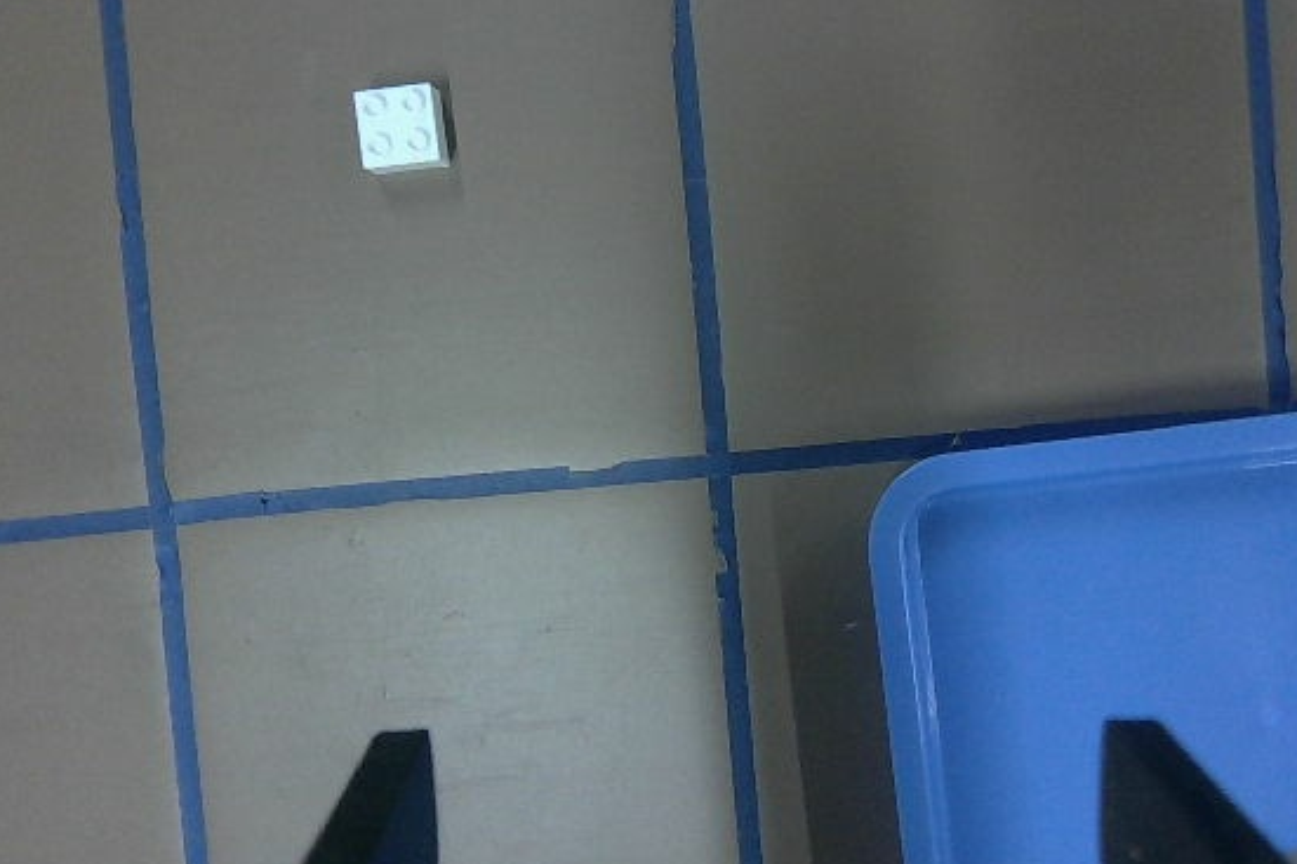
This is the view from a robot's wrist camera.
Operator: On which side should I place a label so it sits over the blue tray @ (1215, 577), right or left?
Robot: right
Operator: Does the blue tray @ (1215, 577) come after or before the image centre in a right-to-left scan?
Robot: before
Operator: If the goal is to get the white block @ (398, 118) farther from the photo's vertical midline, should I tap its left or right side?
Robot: right
